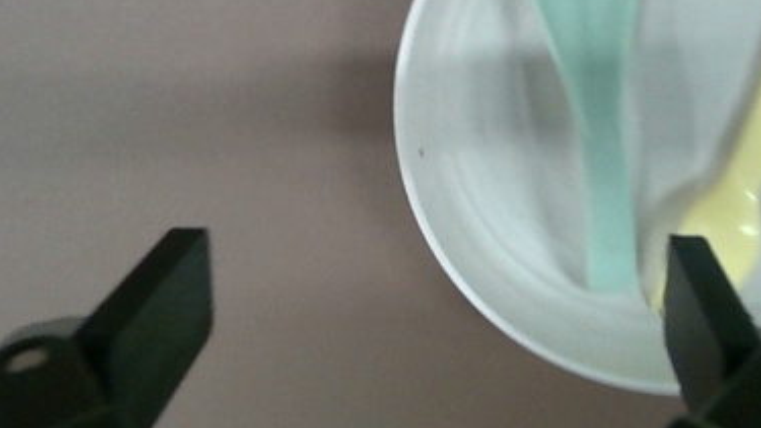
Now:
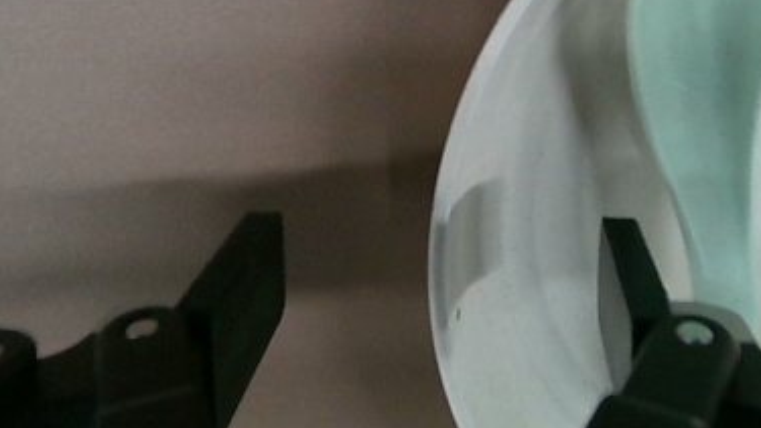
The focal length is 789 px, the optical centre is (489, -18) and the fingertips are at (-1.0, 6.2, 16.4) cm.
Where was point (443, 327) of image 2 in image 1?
[404, 156]
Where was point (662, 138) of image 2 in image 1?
[560, 53]
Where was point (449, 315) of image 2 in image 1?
[413, 154]
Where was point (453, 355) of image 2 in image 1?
[417, 182]
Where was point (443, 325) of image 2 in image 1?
[404, 155]
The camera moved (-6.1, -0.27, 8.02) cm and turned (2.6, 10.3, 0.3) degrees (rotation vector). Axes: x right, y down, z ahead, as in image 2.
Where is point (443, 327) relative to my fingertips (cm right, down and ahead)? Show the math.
Match in image 1: (404, 156)
Lens distortion: small
Without the rotation = (404, 156) rotated by (-2.6, -10.3, -0.3) degrees = (255, 202)
Disparity in x = 255 - 443 = -188 px
Pixels from centre = 255 - 489 = -234 px
Depth = (focal length · move right - pixels from centre · move ahead) / disparity = (789 · (-6.1) - (-234) · 8.02) / (-188) = (-4812.9 - (-1876.68)) / (-188) = -2936.22 / (-188) = 15.6 cm
Right of the camera = (x - centre x) · depth / focal length = (443 - 489) · 15.6 / 789 = -0.9 cm
Down from the camera = (y - centre y) · depth / focal length = (327 - (-18)) · 15.6 / 789 = 6.8 cm
Offset = (right, down, depth) - fingertips = (-0.9, 6.8, 15.6) - (-1.0, 6.2, 16.4) = (0.1, 0.6, -0.8) cm
If I closed now, would that point be between the fingertips? yes
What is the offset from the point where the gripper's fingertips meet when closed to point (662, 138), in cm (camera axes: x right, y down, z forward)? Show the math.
Match in image 1: (560, 53)
Lens distortion: small
Without the rotation = (560, 53) rotated by (-2.6, -10.3, -0.3) degrees = (418, 89)
Disparity in x = 418 - 662 = -244 px
Pixels from centre = 418 - 489 = -71 px
Depth = (focal length · move right - pixels from centre · move ahead) / disparity = (789 · (-6.1) - (-71) · 8.02) / (-244) = (-4812.9 - (-569.42)) / (-244) = -4243.48 / (-244) = 17.4 cm
Right of the camera = (x - centre x) · depth / focal length = (662 - 489) · 17.4 / 789 = 3.8 cm
Down from the camera = (y - centre y) · depth / focal length = (138 - (-18)) · 17.4 / 789 = 3.4 cm
Offset = (right, down, depth) - fingertips = (3.8, 3.4, 17.4) - (-1.0, 6.2, 16.4) = (4.8, -2.8, 1.0) cm
If I closed now, would that point be between the fingertips? no
